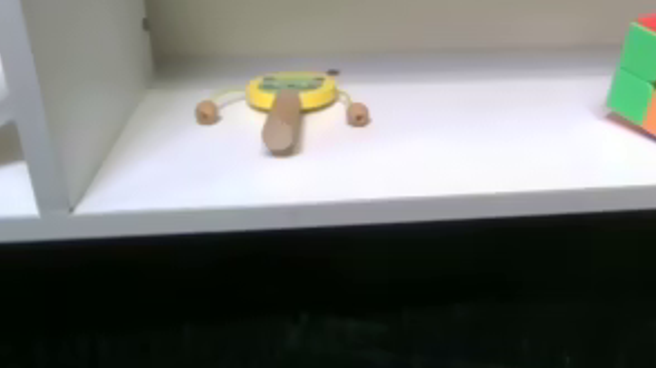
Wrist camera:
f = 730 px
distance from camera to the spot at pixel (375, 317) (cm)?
The camera is 39.6 centimeters from the spot at pixel (375, 317).

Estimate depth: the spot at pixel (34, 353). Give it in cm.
Its depth is about 39.3 centimeters.

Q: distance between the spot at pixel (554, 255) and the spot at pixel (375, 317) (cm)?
Close to 12.3 centimeters.

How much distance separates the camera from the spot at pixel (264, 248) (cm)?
Estimated at 46.9 centimeters.

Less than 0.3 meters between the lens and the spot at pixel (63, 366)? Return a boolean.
False

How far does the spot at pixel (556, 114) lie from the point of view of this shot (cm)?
Approximately 39.9 centimeters.

